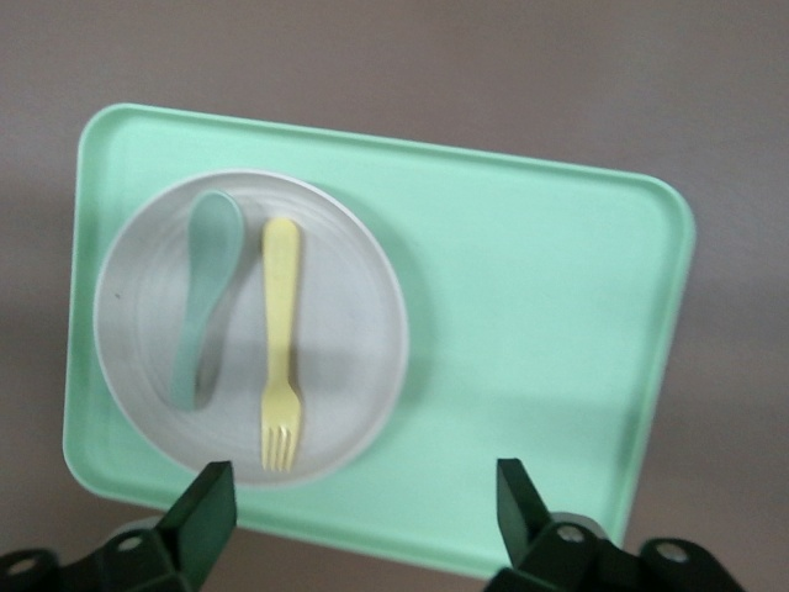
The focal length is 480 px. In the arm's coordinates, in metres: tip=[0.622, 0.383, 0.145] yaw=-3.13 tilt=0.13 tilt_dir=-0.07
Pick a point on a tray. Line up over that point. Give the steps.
Tray: at (530, 347)
Where the gripper would land: (406, 370)
Error right in the picture ≈ 0.077 m
Error up in the picture ≈ 0.013 m
Picture right, in the arm's axes = (cos(yaw), sin(yaw)) = (cos(-3.13), sin(-3.13)) = (-1.000, -0.012)
Picture up, in the arm's axes = (-sin(yaw), cos(yaw)) = (0.012, -1.000)
Move = error right × picture right + error up × picture up = 0.077 × (-1.000, -0.012) + 0.013 × (0.012, -1.000) = (-0.077, -0.014) m
Goal = tip + move = (0.622, 0.383) + (-0.077, -0.014) = (0.545, 0.369) m
Length of the move = √((-0.077)² + (-0.014)²) = 0.078 m
Lined up before the move (within 0.02 m)? 0.078 ≥ 0.02, so no
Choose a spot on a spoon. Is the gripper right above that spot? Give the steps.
Spoon: at (207, 284)
Where the gripper would land: (406, 370)
Error right in the picture ≈ -0.122 m
Error up in the picture ≈ 0.055 m
Picture right, in the arm's axes = (cos(yaw), sin(yaw)) = (cos(-3.13), sin(-3.13)) = (-1.000, -0.012)
Picture up, in the arm's axes = (-sin(yaw), cos(yaw)) = (0.012, -1.000)
Move = error right × picture right + error up × picture up = -0.122 × (-1.000, -0.012) + 0.055 × (0.012, -1.000) = (0.123, -0.054) m
Goal = tip + move = (0.622, 0.383) + (0.123, -0.054) = (0.745, 0.329) m
Length of the move = √(0.123² + (-0.054)²) = 0.134 m
Lined up (within 0.02 m)? 0.134 ≥ 0.02, so no
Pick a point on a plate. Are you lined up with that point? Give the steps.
Plate: at (351, 310)
Where the gripper would land: (406, 370)
Error right in the picture ≈ -0.034 m
Error up in the picture ≈ 0.037 m
Picture right, in the arm's axes = (cos(yaw), sin(yaw)) = (cos(-3.13), sin(-3.13)) = (-1.000, -0.012)
Picture up, in the arm's axes = (-sin(yaw), cos(yaw)) = (0.012, -1.000)
Move = error right × picture right + error up × picture up = -0.034 × (-1.000, -0.012) + 0.037 × (0.012, -1.000) = (0.034, -0.037) m
Goal = tip + move = (0.622, 0.383) + (0.034, -0.037) = (0.656, 0.346) m
Length of the move = √(0.034² + (-0.037)²) = 0.050 m
Lined up (within 0.02 m)? 0.050 ≥ 0.02, so no
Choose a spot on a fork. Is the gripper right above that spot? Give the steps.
Fork: at (281, 358)
Where the gripper would land: (406, 370)
Error right in the picture ≈ -0.080 m
Error up in the picture ≈ 0.007 m
Picture right, in the arm's axes = (cos(yaw), sin(yaw)) = (cos(-3.13), sin(-3.13)) = (-1.000, -0.012)
Picture up, in the arm's axes = (-sin(yaw), cos(yaw)) = (0.012, -1.000)
Move = error right × picture right + error up × picture up = -0.080 × (-1.000, -0.012) + 0.007 × (0.012, -1.000) = (0.080, -0.006) m
Goal = tip + move = (0.622, 0.383) + (0.080, -0.006) = (0.702, 0.377) m
Length of the move = √(0.080² + (-0.006)²) = 0.080 m
Lined up (within 0.02 m)? 0.080 ≥ 0.02, so no
